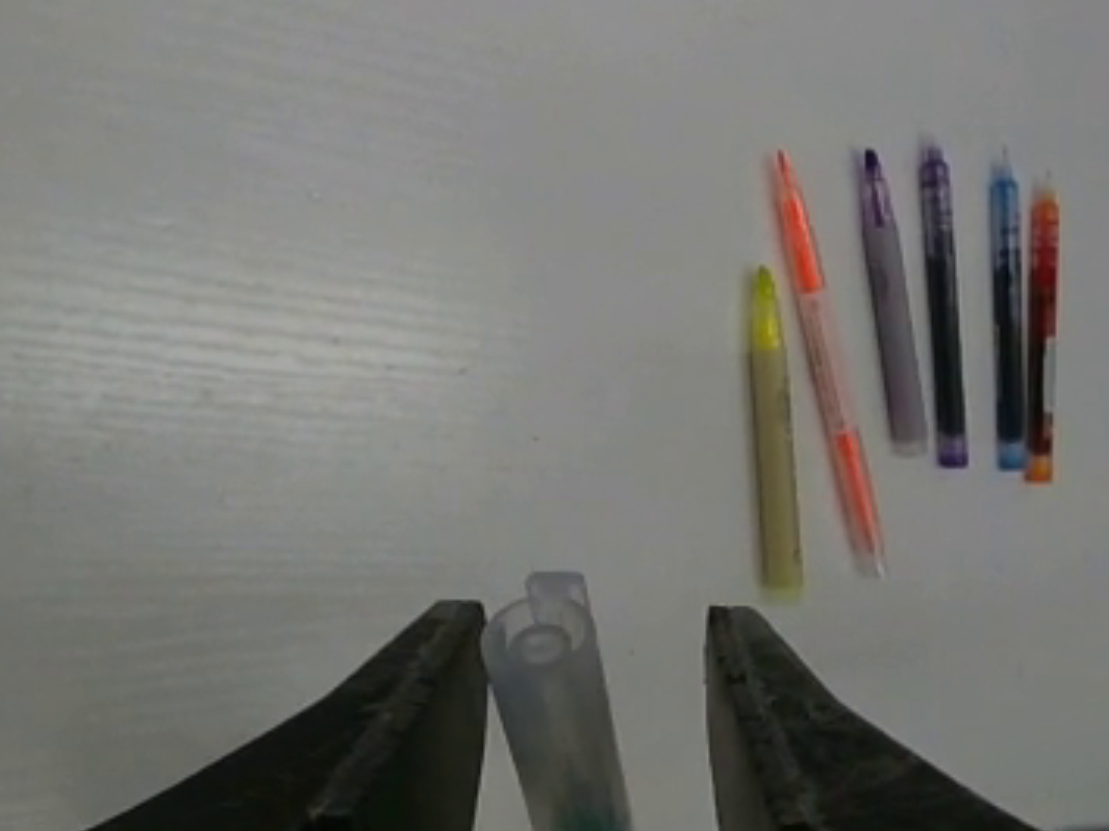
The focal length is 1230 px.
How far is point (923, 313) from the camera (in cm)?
43.6
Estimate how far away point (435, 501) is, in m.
0.308
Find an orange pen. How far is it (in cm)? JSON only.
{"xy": [804, 263], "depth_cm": 38.7}
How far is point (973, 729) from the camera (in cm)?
46.7
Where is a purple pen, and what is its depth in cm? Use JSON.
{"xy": [879, 226], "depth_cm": 40.9}
